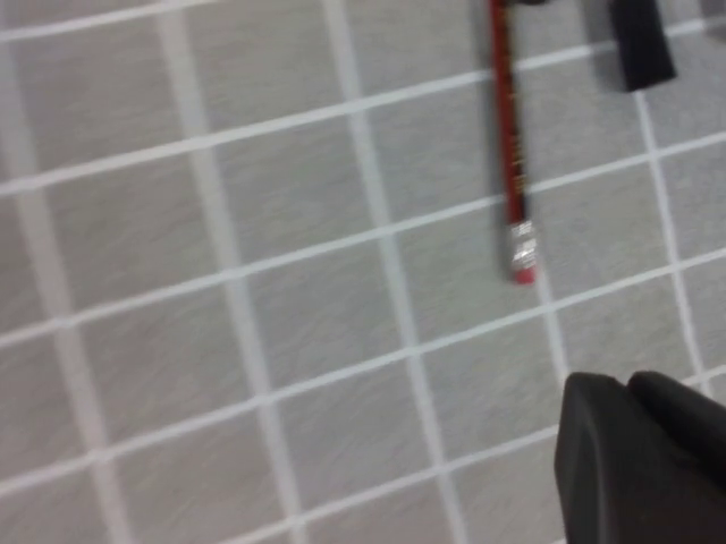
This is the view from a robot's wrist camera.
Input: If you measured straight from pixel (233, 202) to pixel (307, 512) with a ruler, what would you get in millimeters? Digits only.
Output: 99
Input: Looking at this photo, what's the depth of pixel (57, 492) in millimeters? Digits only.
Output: 200
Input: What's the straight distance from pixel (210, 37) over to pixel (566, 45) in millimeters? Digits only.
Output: 116
